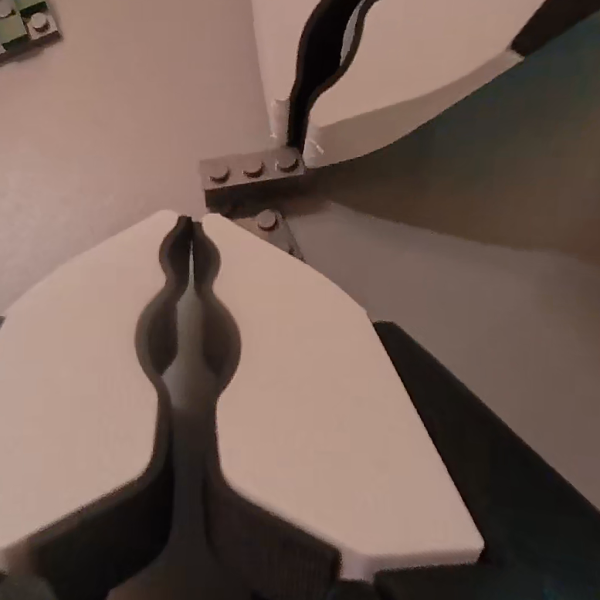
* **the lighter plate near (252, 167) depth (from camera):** 149 mm
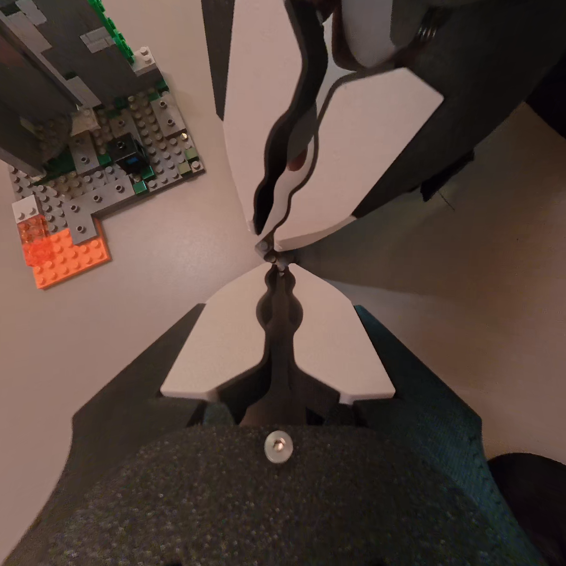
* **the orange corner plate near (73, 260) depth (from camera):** 155 mm
